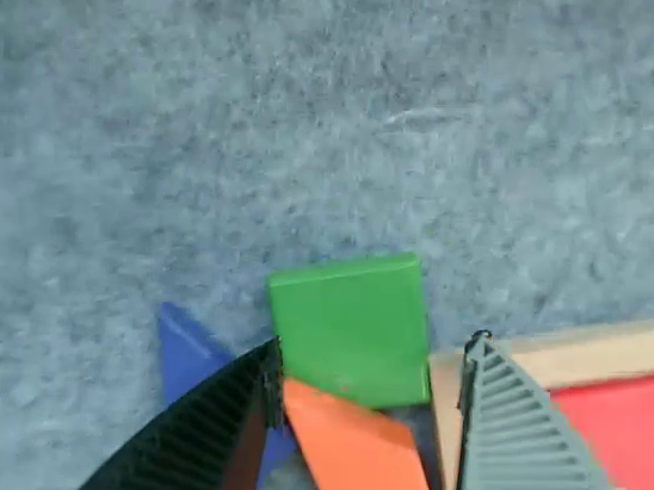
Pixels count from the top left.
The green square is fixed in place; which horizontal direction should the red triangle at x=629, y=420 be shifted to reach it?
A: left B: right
A
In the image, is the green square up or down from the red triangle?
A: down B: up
B
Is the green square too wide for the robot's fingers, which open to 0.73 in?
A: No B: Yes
B
